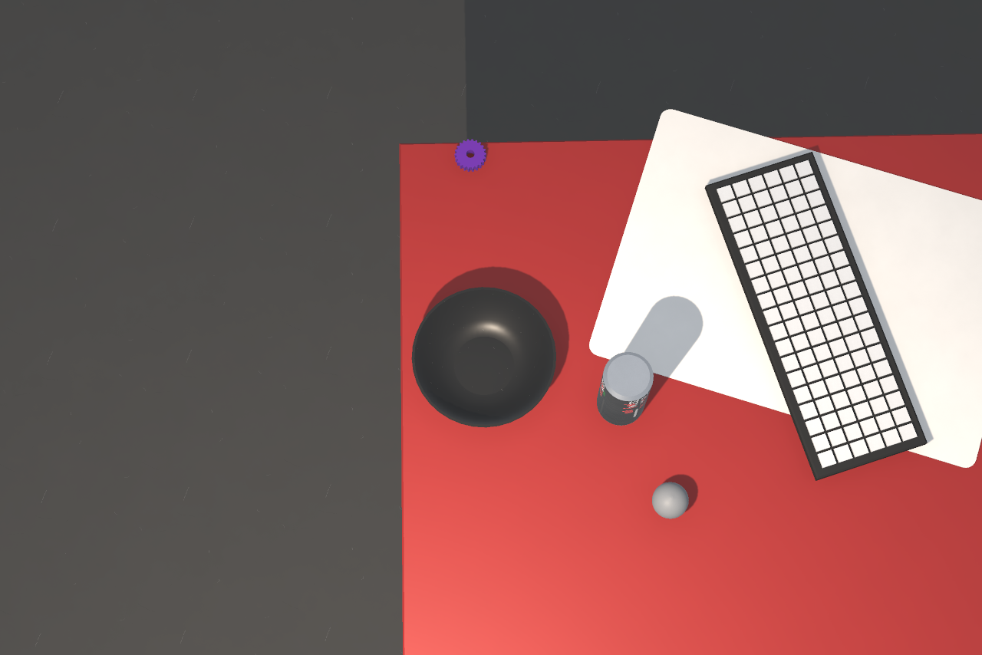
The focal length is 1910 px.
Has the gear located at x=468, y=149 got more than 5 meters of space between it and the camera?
no

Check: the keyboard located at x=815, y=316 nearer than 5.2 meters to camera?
yes

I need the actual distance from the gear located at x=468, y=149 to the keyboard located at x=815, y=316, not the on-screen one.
0.4 meters

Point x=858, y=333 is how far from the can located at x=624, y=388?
0.3 meters

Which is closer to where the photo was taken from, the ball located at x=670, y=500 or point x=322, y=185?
the ball located at x=670, y=500

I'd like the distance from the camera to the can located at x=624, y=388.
2.0 meters

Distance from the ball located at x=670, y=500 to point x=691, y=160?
0.4 meters

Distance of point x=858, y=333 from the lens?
2.1 meters

